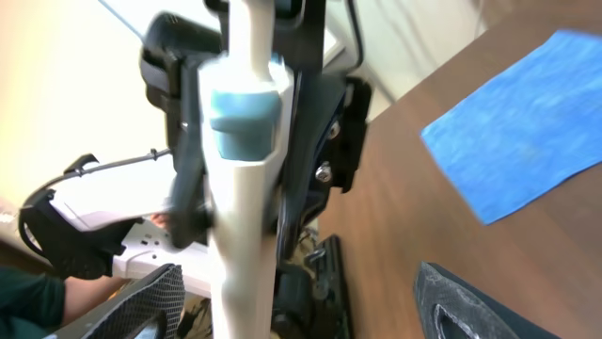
Q: From point (236, 145), how far is point (43, 160)? I need it in centimetres.
A: ~203.2 cm
Q: Is point (154, 223) at less than 90 cm from the camera? Write 1 for yes and 0 for no.
A: 1
Q: Which one is less deep in the scene, point (561, 115) or point (43, 160)?
A: point (561, 115)
Q: Would you say point (35, 71) sits under 300 cm away from the camera? Write 1 for yes and 0 for no.
A: 1
Q: Which sits in front relative to the camera, point (379, 24) or point (236, 145)?
A: point (236, 145)
Q: Estimate, in the real 3D scene, the distance from point (561, 115) to point (379, 24). I need it in centimetres.
A: ~114.7 cm
